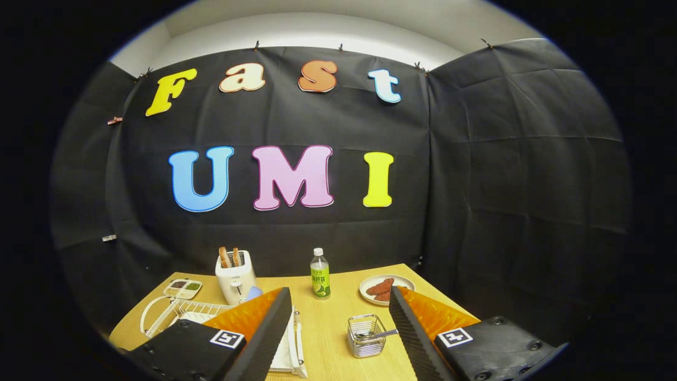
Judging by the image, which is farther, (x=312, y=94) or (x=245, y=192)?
(x=312, y=94)

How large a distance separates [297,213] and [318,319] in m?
0.50

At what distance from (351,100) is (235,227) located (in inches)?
34.31

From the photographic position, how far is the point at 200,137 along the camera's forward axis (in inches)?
28.17

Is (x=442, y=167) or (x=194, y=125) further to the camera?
(x=442, y=167)

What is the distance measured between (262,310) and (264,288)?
698 millimetres

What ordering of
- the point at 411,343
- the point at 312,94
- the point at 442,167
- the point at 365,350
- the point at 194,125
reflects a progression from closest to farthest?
the point at 411,343 → the point at 365,350 → the point at 194,125 → the point at 312,94 → the point at 442,167

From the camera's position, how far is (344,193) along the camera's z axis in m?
0.91

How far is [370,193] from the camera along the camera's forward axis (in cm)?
95.1

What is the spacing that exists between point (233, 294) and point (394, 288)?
57.5 centimetres

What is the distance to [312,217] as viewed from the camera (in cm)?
86.9

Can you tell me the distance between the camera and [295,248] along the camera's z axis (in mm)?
846

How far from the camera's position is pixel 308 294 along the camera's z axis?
623mm

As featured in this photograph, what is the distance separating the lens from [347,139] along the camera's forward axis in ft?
3.01

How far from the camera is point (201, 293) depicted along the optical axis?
53.2 cm

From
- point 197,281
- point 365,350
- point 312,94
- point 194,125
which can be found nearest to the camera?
point 365,350

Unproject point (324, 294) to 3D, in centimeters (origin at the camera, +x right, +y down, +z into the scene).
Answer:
(-4.9, 39.2, 58.1)

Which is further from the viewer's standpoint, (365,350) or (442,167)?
(442,167)

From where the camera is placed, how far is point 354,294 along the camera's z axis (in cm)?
61.4

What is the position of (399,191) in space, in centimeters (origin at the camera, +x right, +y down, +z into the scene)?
(31.0, 0.2, 100.2)

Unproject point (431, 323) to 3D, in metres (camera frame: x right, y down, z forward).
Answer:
(0.049, 0.079, 0.075)

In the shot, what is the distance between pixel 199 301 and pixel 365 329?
1.888 ft

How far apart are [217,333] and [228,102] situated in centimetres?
99.1
